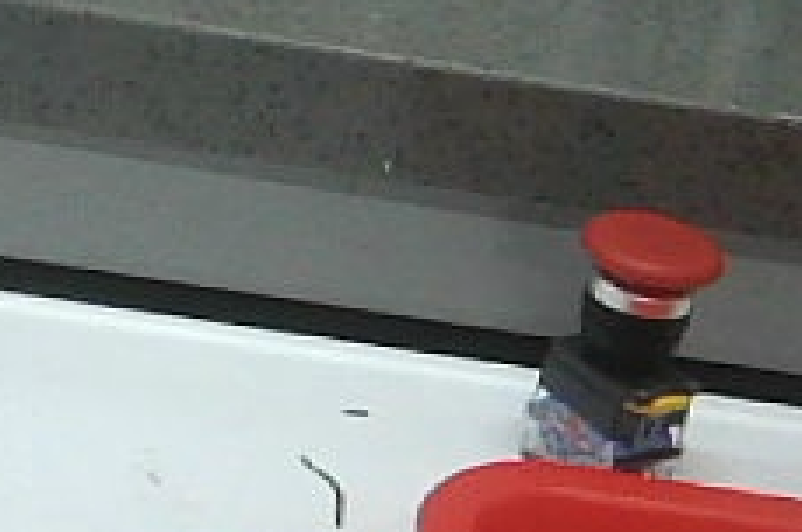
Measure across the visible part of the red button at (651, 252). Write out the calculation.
Actual size ≈ 3.5 cm
Edge pixels: (590, 252), (719, 252)
Apparent size = 719 - 590 = 129 px
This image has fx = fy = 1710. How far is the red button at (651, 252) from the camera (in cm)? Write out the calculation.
Depth = focal length * actual size / apparent size = 1710 * 3.5 / 129 = 46.4 cm
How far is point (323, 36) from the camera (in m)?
0.515
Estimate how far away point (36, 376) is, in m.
0.499
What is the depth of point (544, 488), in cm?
42.3
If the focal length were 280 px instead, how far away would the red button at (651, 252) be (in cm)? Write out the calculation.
Depth = focal length * actual size / apparent size = 280 * 3.5 / 129 = 7.6 cm
